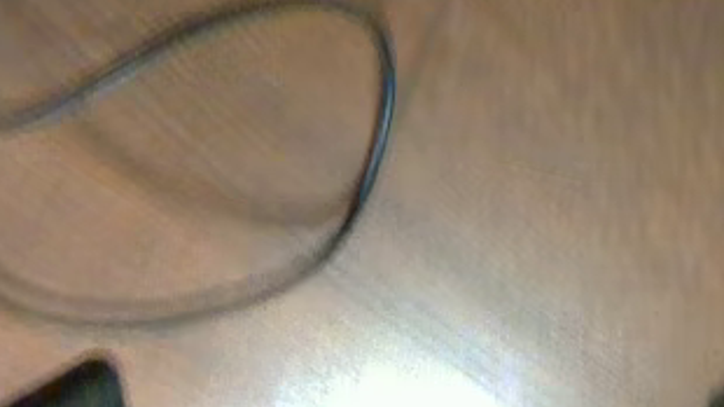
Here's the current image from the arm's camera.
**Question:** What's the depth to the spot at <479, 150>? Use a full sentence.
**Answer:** Relative to the camera, the spot at <479, 150> sits at a depth of 23.2 centimetres.

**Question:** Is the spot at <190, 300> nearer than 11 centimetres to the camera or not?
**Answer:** Nope.

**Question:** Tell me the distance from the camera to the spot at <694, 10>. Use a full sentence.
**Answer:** The spot at <694, 10> appears at a camera distance of 21.9 centimetres.

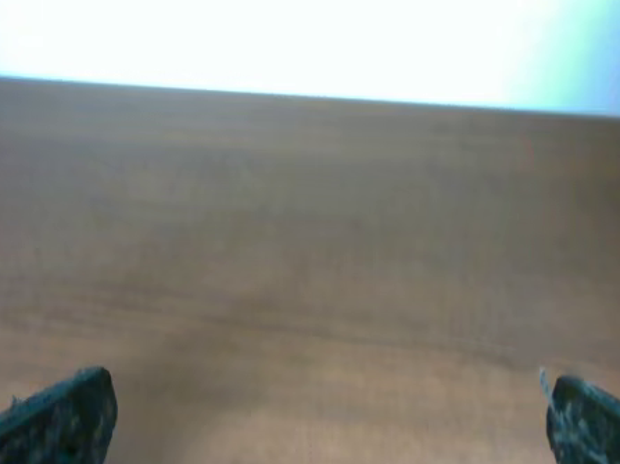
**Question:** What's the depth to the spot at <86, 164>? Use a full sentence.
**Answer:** Relative to the camera, the spot at <86, 164> sits at a depth of 57.0 centimetres.

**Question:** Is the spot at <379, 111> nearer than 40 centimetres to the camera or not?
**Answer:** Nope.

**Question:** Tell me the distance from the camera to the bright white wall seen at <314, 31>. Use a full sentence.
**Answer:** The bright white wall seen at <314, 31> appears at a camera distance of 60.8 centimetres.

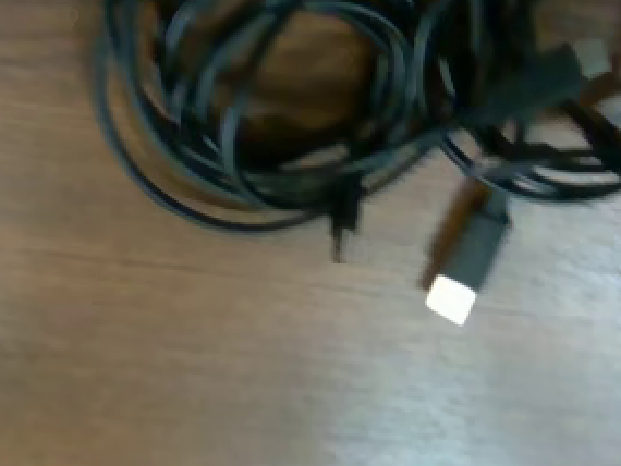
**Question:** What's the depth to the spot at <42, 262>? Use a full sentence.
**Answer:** Relative to the camera, the spot at <42, 262> sits at a depth of 22.4 centimetres.

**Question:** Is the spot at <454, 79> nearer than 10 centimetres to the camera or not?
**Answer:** Nope.

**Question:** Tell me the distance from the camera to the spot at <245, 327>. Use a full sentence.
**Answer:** The spot at <245, 327> appears at a camera distance of 24.7 centimetres.

